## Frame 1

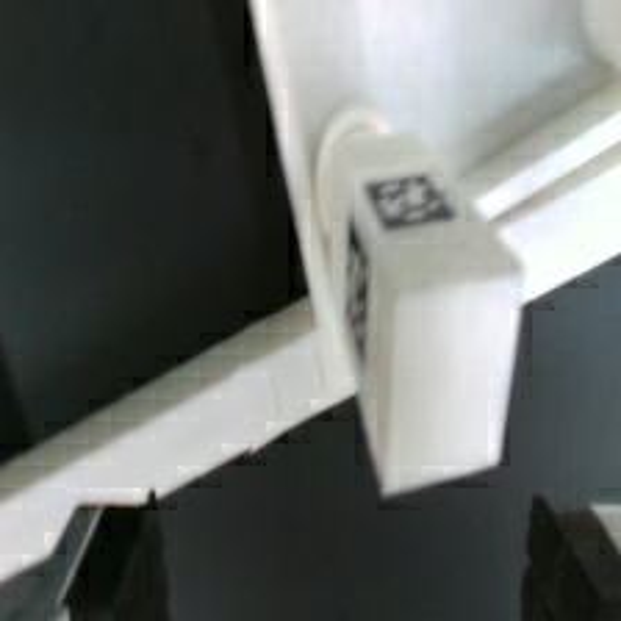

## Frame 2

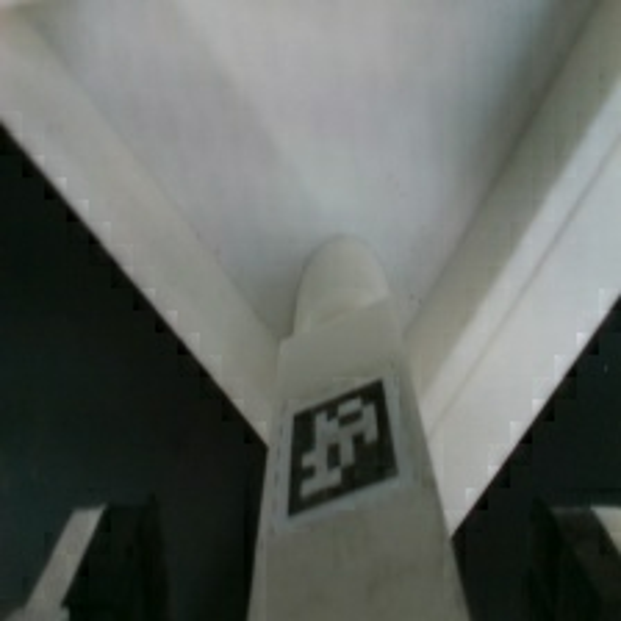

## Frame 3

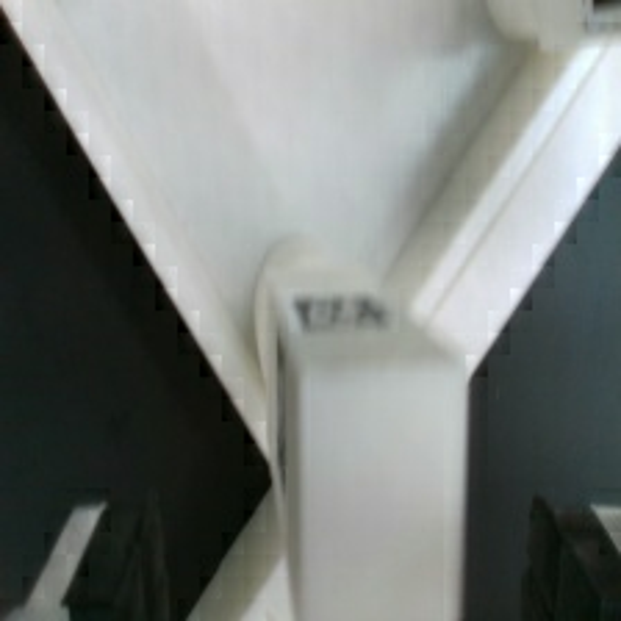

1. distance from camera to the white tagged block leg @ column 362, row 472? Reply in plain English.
Measured from the camera, the white tagged block leg @ column 362, row 472 is 7.3 cm away.
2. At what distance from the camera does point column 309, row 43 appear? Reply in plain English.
The range from the camera to point column 309, row 43 is 15.5 cm.
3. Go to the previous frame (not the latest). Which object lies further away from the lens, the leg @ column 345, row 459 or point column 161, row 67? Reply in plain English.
Of the pair the leg @ column 345, row 459 and point column 161, row 67, the one farther out is point column 161, row 67.
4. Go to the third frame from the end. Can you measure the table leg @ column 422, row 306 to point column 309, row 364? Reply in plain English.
The distance separating the table leg @ column 422, row 306 and point column 309, row 364 is roughly 9.3 cm.
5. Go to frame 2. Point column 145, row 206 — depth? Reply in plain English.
The distance from the camera to point column 145, row 206 comes out to 12.8 cm.
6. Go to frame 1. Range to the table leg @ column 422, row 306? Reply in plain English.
The scene depth at the table leg @ column 422, row 306 is 9.3 cm.
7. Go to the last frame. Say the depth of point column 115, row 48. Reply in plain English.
Point column 115, row 48 lies at roughly 14.1 cm from the camera.
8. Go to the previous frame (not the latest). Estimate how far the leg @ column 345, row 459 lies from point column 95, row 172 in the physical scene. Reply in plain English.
The leg @ column 345, row 459 lies at a distance from point column 95, row 172 of about 8.2 cm.
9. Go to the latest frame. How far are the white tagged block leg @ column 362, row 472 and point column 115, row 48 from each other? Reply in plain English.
In the real scene, the white tagged block leg @ column 362, row 472 and point column 115, row 48 are separated by 11.7 cm, point to point.
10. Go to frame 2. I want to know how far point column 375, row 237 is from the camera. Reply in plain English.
The camera sees point column 375, row 237 at a depth of 14.5 cm.
